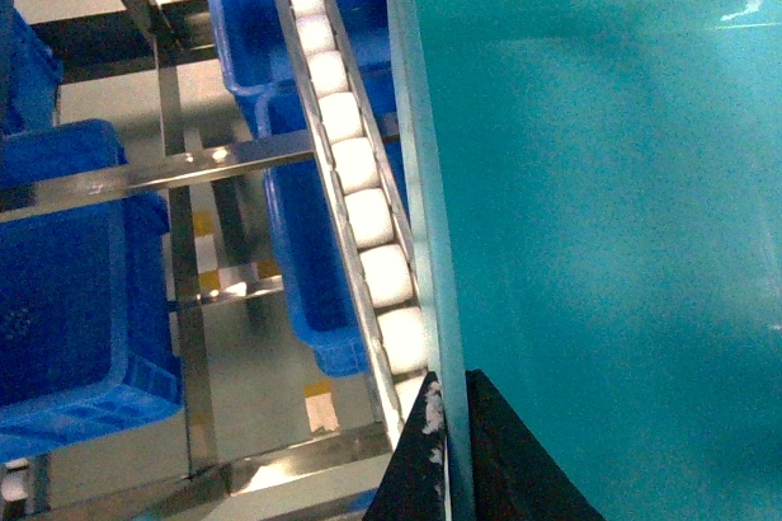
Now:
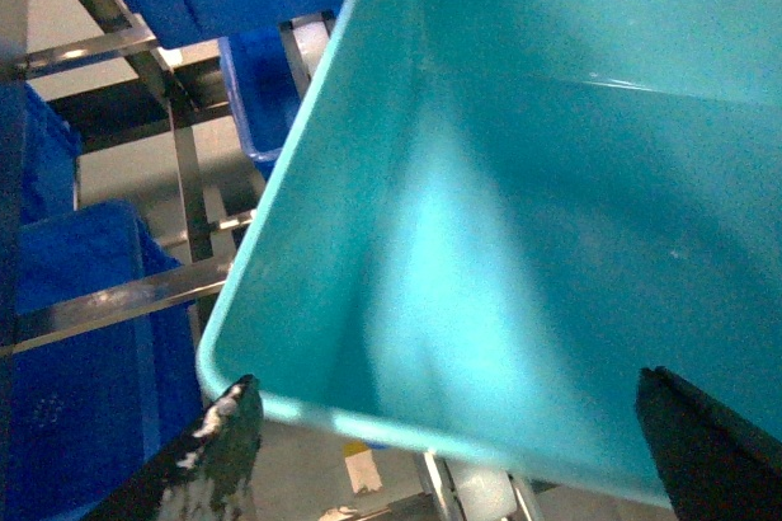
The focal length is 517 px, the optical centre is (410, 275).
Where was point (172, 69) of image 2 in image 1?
[159, 5]
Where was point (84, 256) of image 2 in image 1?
[62, 174]
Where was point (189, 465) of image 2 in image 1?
on the gripper
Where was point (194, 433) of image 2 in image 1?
on the gripper
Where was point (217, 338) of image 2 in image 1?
moved
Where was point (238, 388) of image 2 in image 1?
on the gripper
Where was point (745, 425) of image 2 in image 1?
on the gripper
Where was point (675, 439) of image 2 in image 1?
on the gripper
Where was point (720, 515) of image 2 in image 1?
on the gripper
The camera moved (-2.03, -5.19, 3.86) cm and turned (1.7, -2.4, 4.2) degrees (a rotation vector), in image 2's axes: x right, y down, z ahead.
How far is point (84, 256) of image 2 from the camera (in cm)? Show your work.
Same point in image 1: (62, 174)
Lens distortion: small
With the camera's turn undone = (62, 174) rotated by (-1.7, 2.4, -4.2) degrees = (88, 216)
Disparity in y = 216 - 256 = -40 px
Pixels from centre = 216 - 275 = -59 px
Depth = (focal length * move down - pixels from centre * move ahead) / disparity = (517 * (-5.19) - (-59) * 3.86) / (-40) = (-2683.23 - (-227.74)) / (-40) = -2455.49 / (-40) = 61.4 cm
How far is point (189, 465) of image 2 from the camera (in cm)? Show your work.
Same point in image 1: it moves with the camera, so can't triangulate
Depth: about 7.3 cm
